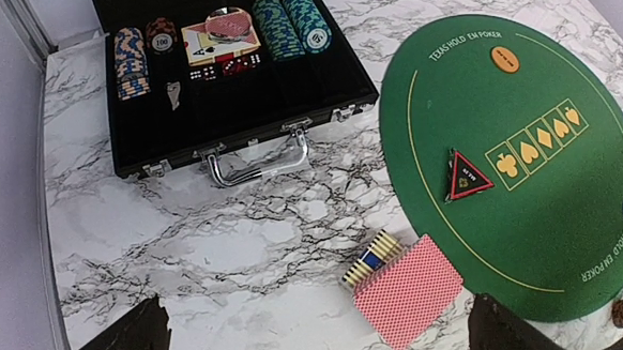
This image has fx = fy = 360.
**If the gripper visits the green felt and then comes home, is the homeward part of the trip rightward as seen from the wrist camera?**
no

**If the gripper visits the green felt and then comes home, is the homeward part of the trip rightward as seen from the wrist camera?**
no

